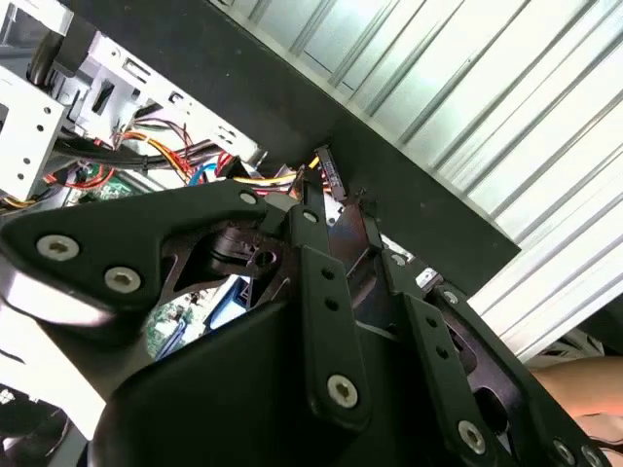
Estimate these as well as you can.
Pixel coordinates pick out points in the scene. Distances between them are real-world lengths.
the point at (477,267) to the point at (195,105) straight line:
0.16 m
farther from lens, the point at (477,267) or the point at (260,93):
the point at (477,267)
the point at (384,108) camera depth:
0.33 m
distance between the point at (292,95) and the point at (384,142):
0.04 m
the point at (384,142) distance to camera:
0.17 m
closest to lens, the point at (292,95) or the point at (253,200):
the point at (253,200)
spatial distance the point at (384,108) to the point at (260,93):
0.19 m
